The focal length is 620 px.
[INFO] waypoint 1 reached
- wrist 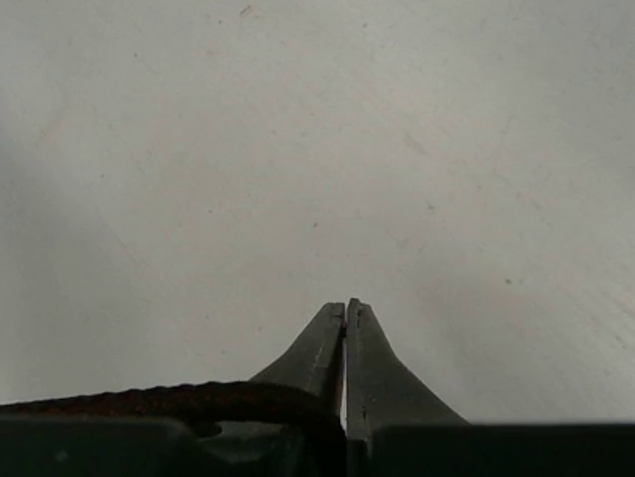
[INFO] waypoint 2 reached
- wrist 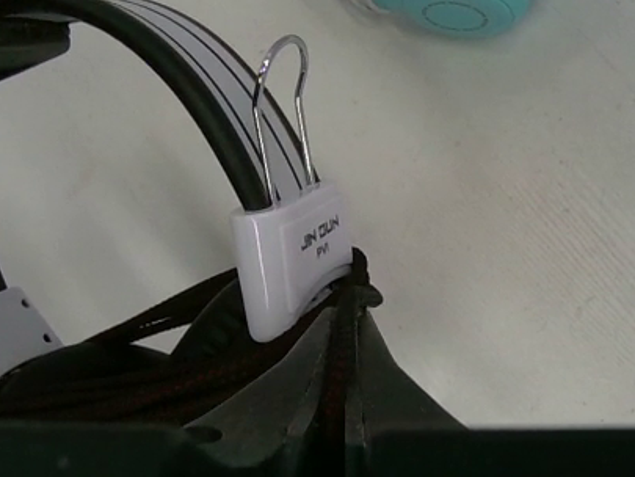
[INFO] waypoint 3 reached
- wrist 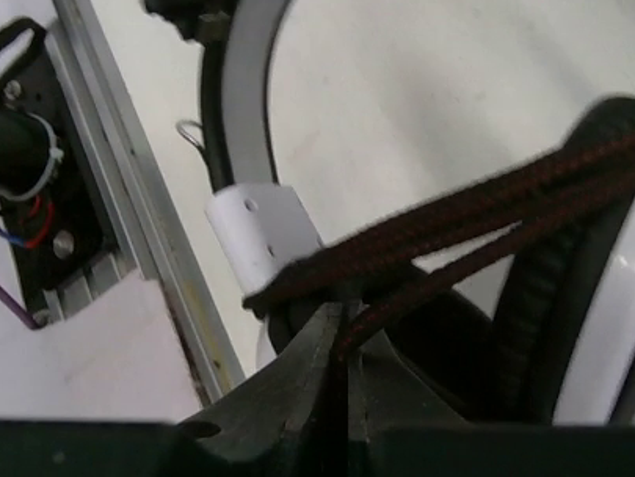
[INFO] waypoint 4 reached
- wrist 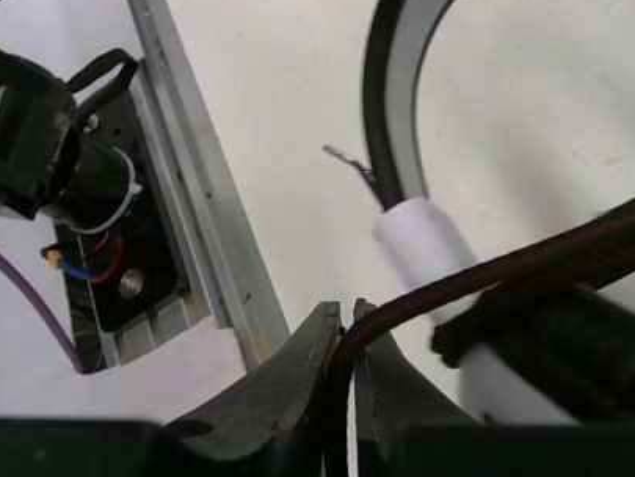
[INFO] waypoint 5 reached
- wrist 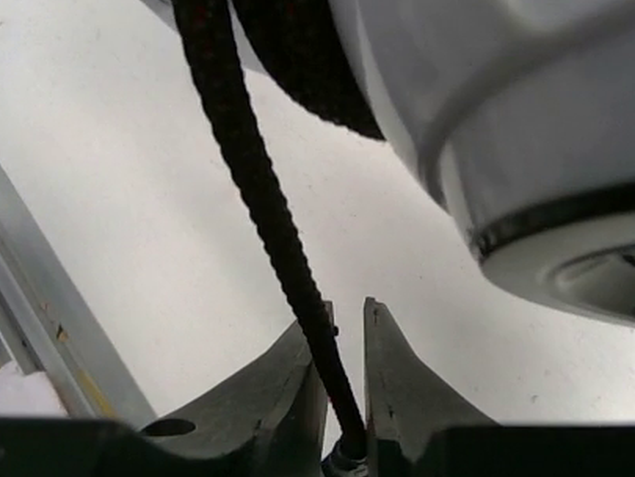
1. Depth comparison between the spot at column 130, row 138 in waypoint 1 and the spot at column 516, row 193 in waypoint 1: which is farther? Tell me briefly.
The spot at column 130, row 138 in waypoint 1 sits farther back.
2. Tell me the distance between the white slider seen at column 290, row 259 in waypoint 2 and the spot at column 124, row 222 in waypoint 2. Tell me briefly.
Somewhere around 27.3 cm.
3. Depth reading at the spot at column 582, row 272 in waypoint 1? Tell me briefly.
20.0 cm from the camera.
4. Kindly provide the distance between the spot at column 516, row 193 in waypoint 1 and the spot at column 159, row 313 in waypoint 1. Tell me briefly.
Around 15.5 cm.
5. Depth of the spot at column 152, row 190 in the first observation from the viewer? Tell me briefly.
Around 28.3 cm.
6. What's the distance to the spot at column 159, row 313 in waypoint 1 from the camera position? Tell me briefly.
Its depth is about 26.7 cm.
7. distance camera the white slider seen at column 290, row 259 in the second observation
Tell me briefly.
It's about 16.2 cm away.
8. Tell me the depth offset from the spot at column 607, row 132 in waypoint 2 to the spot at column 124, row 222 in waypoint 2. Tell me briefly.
My estimate is 8.2 cm.
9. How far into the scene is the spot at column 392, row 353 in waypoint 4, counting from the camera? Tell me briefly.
I'd say 11.1 cm.
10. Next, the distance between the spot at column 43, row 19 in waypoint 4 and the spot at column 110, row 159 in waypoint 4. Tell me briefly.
Around 24.4 cm.
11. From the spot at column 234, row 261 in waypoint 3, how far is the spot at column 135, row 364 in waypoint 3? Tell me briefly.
Just about 26.1 cm.
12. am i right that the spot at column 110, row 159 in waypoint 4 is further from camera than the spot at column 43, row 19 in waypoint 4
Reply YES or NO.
NO
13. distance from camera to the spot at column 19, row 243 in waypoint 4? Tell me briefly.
Roughly 50.9 cm from the viewpoint.
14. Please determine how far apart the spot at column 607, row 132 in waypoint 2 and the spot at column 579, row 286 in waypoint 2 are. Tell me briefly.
roughly 8.6 cm
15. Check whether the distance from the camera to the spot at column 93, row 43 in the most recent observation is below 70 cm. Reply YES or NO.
YES
